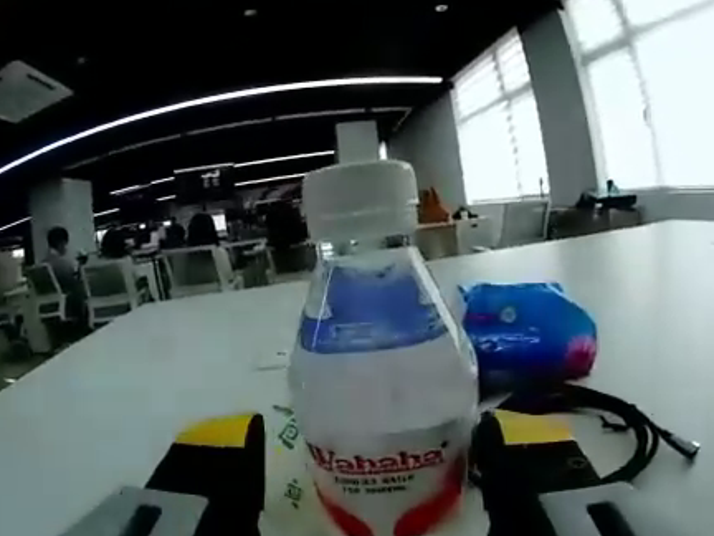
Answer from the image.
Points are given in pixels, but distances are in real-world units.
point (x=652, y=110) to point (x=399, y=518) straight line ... 2.69 m
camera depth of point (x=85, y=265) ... 2.77 m
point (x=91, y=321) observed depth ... 2.92 m
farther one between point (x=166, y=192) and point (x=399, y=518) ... point (x=166, y=192)
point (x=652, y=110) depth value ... 1.54 m
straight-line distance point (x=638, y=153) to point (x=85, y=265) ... 4.94 m
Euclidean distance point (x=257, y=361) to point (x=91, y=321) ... 3.70 m
